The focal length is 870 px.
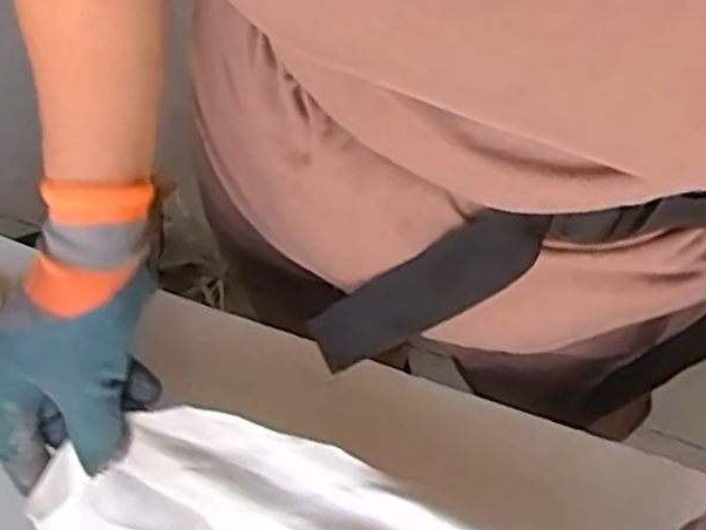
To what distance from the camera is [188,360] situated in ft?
1.87

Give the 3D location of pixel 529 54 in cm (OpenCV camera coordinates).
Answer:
(4.6, -5.5, 23.0)

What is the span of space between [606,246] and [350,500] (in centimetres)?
18.3

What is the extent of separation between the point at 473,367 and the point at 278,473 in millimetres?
176

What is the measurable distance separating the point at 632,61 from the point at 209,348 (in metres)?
0.40

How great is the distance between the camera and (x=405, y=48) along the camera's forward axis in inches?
9.58

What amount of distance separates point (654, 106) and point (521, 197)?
4.10 inches

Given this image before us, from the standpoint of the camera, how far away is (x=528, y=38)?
225 millimetres

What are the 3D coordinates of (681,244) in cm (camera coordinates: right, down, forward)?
(14.1, -0.9, 38.6)

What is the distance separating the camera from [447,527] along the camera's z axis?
0.44 metres

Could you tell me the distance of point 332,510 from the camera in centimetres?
45.1

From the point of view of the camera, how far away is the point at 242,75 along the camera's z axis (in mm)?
402

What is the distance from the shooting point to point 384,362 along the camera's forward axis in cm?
59.1

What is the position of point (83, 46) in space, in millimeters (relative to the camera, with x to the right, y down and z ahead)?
(-125, -101, 389)

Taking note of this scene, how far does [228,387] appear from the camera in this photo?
57.2 centimetres

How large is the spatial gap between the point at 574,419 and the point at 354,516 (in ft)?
0.56

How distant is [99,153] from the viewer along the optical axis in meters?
0.40
